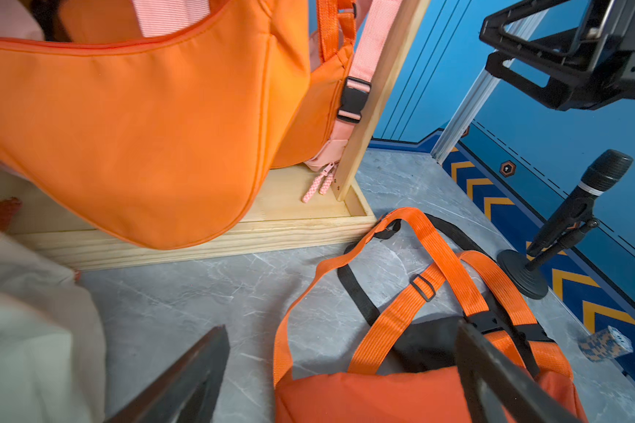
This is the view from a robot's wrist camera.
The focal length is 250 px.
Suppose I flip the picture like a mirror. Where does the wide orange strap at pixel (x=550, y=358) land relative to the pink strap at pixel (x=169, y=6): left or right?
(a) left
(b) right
a
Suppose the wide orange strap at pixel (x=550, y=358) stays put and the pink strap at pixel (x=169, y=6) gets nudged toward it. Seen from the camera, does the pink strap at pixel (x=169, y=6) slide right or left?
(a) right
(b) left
a
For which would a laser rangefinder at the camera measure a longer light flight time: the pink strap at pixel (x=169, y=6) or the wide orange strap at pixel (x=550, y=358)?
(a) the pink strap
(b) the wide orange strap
b
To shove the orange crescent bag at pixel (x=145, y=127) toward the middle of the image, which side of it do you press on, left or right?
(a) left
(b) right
a
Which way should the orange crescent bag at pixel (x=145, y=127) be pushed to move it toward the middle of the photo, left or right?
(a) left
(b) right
b
